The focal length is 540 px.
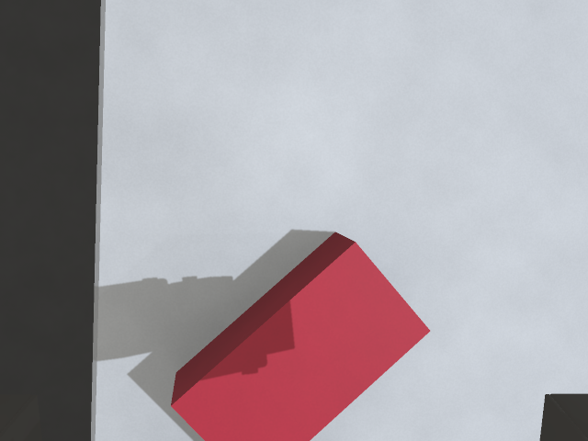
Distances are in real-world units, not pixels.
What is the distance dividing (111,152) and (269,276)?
0.244 feet

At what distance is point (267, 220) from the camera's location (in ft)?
0.681

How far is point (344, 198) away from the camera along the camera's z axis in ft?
0.694

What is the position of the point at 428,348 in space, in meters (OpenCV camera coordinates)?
(0.055, 0.053, 0.223)

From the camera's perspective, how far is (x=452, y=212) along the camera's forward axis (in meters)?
0.219

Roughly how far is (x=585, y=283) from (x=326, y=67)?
5.62 inches

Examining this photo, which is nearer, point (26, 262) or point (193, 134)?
point (193, 134)

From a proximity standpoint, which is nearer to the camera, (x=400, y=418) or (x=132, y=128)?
(x=132, y=128)

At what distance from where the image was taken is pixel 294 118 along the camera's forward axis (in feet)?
0.675

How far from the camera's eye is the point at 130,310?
20.3 cm

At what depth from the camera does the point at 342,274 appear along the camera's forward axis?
18.3 cm

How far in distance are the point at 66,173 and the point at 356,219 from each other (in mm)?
774

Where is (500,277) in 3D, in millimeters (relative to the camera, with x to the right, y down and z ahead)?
(86, 24, 225)

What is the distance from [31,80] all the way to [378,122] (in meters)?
0.804

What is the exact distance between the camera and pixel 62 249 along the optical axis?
88.6 centimetres

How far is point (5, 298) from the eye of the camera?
879 millimetres

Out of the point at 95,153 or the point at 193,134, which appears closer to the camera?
the point at 193,134
